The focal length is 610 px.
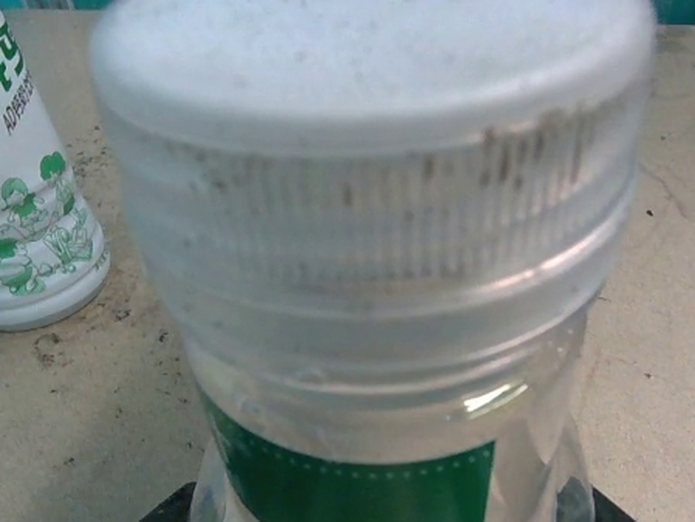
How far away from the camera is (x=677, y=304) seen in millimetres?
245

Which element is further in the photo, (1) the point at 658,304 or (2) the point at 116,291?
(2) the point at 116,291

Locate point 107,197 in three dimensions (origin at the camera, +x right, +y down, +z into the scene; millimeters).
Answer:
(-133, -35, 347)

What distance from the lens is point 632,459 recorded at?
18.9 cm

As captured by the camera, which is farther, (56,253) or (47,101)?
(47,101)

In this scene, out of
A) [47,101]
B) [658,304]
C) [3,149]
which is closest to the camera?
[3,149]

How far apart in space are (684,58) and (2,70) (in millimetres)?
448

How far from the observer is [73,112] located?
44.4 cm

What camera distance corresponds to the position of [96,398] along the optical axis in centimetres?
23.0

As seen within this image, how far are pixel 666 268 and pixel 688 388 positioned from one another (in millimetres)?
70

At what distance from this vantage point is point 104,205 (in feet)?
1.119

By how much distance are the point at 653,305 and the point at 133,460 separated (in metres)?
0.211

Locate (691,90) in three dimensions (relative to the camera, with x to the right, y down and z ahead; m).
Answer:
(0.233, -0.116, 0.404)

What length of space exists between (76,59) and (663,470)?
534 mm

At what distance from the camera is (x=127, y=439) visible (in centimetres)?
21.3

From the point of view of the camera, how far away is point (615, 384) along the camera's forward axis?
0.214 metres

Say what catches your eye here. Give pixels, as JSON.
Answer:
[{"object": "white cap", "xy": [372, 72]}]

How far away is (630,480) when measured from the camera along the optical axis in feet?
0.600
